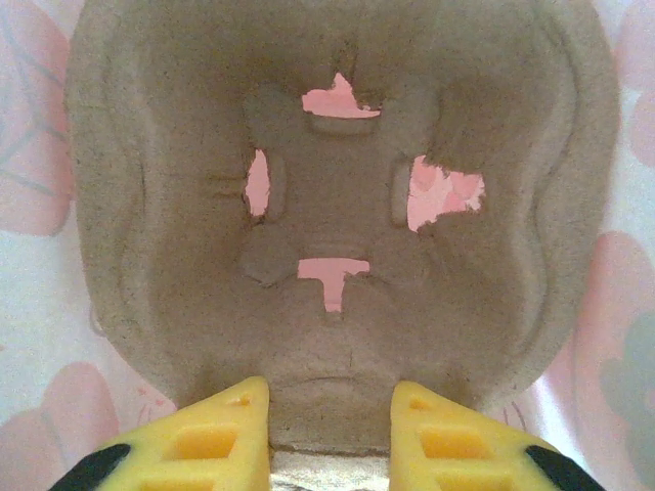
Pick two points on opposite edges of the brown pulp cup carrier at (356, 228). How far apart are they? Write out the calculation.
Real size ≈ 10.5 cm
Edge pixels: (79, 228), (598, 228)
Apparent size = 598 − 79 = 519 px
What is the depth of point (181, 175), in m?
0.089
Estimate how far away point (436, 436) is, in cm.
7.0
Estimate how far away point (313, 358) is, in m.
0.092
